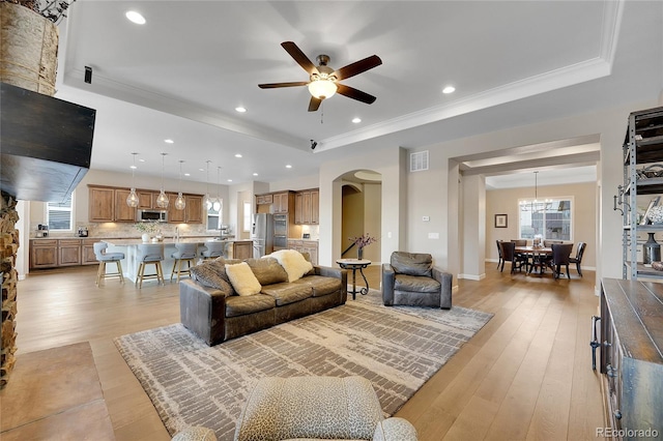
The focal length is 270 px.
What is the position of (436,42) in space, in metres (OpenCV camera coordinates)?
(1.06, -1.79, 2.77)

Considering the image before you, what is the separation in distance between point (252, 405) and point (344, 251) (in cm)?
834

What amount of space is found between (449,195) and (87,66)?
565 centimetres

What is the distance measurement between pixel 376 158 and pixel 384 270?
8.66 ft

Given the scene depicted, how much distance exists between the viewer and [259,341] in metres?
3.07

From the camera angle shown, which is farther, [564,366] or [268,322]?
[268,322]

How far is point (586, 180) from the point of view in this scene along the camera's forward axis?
27.7 ft

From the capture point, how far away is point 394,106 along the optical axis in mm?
4230

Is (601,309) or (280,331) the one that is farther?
(280,331)

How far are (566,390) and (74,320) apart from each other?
18.1 feet

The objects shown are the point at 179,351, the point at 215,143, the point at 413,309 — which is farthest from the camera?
the point at 215,143

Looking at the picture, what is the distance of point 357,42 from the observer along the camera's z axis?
2.77 meters

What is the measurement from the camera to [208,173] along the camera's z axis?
8805mm

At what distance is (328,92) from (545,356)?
3459 millimetres

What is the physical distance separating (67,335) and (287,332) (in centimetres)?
253

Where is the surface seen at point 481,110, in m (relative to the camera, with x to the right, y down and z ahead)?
(2.12, -1.56, 3.89)

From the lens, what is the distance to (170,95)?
154 inches

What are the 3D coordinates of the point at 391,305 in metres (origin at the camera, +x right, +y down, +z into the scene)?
(0.95, 1.37, 4.39)

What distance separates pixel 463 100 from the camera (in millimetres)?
3996

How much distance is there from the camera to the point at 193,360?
265 cm

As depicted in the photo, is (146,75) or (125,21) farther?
(146,75)

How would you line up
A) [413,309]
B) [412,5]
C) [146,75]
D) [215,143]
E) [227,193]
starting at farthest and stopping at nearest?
1. [227,193]
2. [215,143]
3. [413,309]
4. [146,75]
5. [412,5]

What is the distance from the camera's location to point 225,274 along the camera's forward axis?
3.50m
